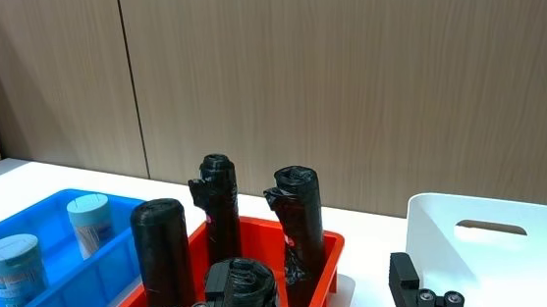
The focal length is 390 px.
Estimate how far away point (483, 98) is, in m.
0.528
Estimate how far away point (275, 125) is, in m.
0.641
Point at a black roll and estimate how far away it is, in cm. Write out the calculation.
Pixel: (158, 221)
Endpoints: (142, 282), (192, 275)
Size in pixels = sqrt((192 - 142)^2 + (282 - 275)^2) = 50 px
Physical size: about 4.3 cm
Distance = focal length * physical size / size in pixels = 390 * 4.3 / 50 = 33.5 cm
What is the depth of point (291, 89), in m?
0.611
